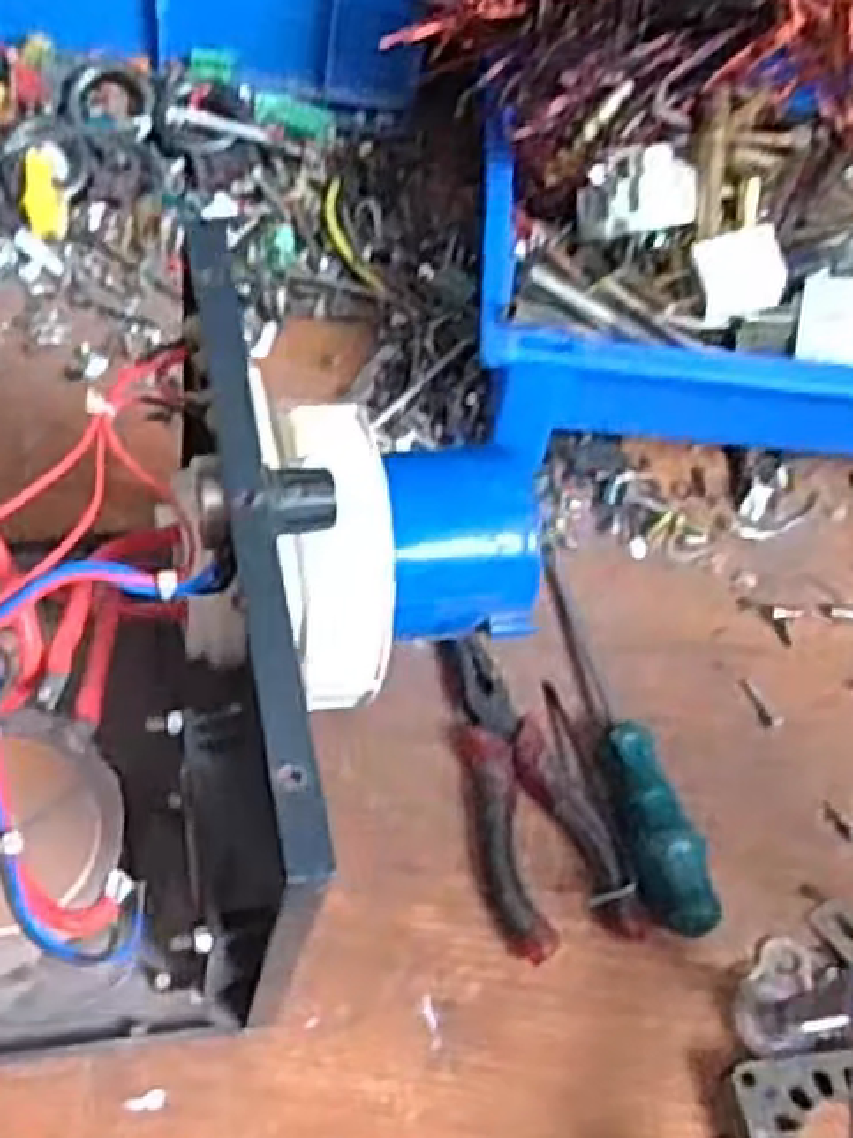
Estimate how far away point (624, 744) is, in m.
0.49
